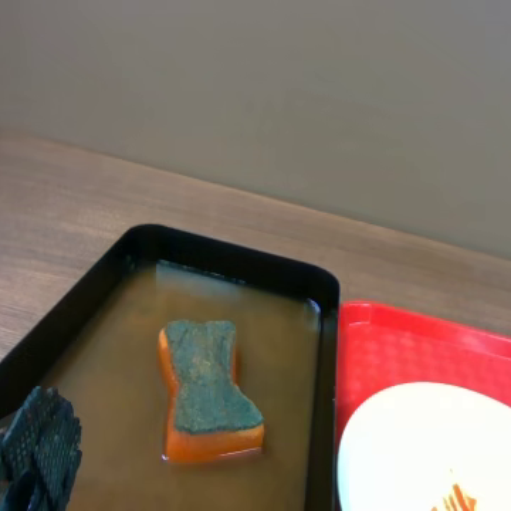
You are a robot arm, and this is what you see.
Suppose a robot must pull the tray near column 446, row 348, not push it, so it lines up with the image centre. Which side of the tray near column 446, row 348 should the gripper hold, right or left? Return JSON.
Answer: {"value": "left"}
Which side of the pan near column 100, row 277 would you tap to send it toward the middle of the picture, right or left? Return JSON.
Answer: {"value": "left"}
